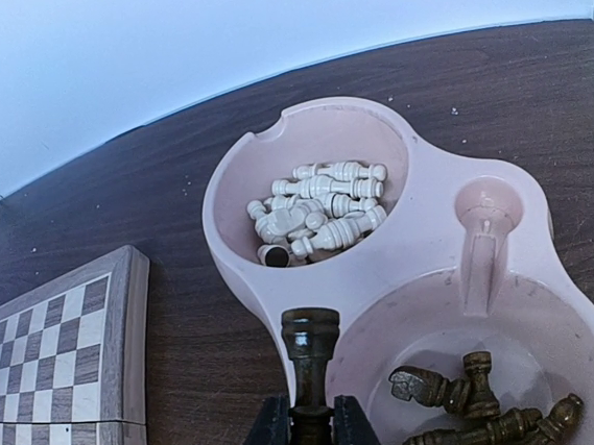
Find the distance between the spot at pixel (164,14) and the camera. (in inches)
13.6
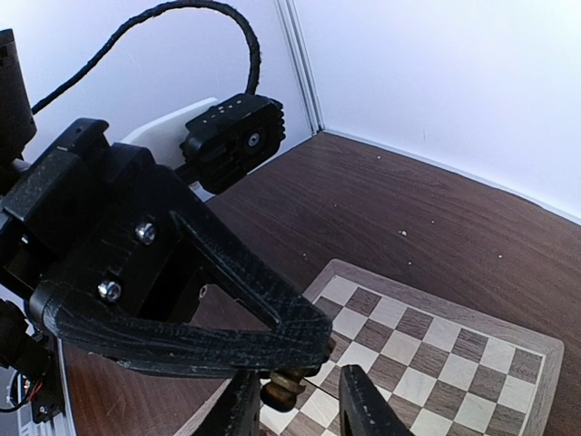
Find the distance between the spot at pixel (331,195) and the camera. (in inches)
20.5
